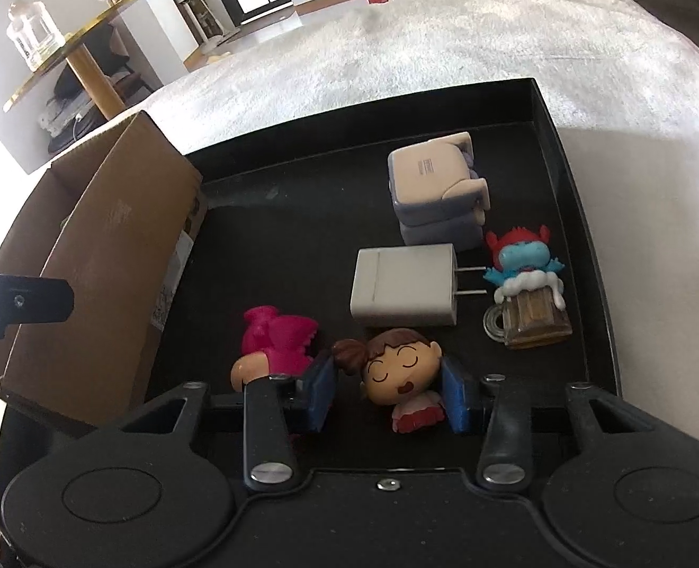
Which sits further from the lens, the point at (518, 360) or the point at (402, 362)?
point at (518, 360)

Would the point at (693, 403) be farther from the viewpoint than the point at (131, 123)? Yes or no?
No

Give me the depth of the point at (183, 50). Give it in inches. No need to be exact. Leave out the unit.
96

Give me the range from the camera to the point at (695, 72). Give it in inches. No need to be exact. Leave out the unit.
8

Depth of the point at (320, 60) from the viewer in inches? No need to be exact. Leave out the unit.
17

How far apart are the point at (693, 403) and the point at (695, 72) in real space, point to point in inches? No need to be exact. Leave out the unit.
11

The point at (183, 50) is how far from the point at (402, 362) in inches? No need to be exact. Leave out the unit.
125

